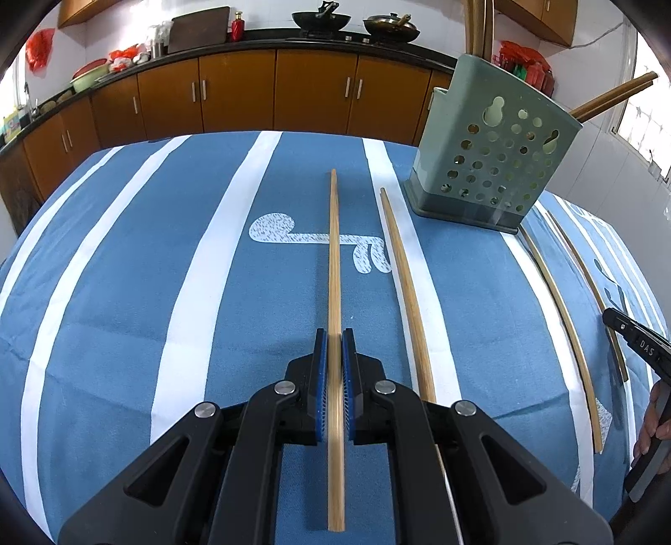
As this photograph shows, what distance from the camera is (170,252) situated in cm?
15.3

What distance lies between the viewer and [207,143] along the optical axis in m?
0.261

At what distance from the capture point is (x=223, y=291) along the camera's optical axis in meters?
0.141

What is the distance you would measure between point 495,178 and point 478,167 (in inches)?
0.88

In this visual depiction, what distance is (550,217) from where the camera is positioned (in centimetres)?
27.9

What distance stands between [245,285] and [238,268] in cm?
1.5

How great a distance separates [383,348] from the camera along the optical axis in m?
0.132

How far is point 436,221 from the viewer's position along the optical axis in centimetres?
21.2

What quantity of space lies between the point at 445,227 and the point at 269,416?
0.658 ft

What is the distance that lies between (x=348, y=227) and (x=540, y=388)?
0.183 metres

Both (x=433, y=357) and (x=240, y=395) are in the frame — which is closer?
(x=240, y=395)

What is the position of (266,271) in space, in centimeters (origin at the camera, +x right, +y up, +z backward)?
(-4.2, 0.0, -15.4)

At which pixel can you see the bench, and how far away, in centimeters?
(126, 294), 12.6 centimeters

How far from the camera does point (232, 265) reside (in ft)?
0.504

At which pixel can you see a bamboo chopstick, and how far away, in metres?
[334, 252], 0.165 metres

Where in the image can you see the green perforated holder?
[491,164]

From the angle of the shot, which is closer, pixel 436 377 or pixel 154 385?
pixel 154 385

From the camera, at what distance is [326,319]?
0.455ft

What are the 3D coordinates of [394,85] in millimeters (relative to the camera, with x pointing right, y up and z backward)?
(295, 916, -1006)

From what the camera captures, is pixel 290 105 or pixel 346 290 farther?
pixel 290 105
